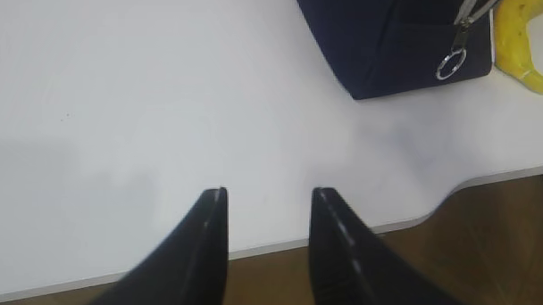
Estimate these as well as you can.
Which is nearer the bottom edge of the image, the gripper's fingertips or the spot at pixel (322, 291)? The spot at pixel (322, 291) is nearer the bottom of the image than the gripper's fingertips.
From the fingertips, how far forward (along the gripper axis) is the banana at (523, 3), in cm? 33.0 cm or so.
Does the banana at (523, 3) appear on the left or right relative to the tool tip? My answer: right.
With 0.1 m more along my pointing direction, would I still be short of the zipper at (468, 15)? Yep
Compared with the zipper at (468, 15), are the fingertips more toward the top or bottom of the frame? The fingertips are closer to the bottom edge than the zipper at (468, 15).
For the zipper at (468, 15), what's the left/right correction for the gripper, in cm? About 15.1 cm to the right.
